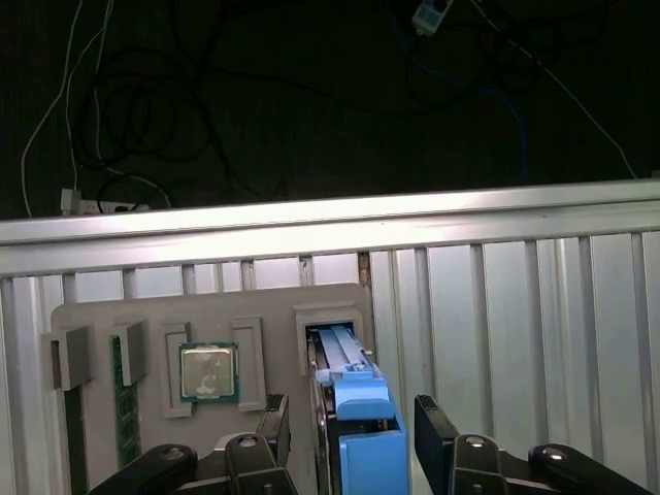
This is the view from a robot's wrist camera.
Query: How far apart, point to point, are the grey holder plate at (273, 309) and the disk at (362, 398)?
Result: 15.2 centimeters
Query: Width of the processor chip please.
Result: 3.6 centimeters
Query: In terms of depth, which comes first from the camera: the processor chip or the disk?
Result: the disk
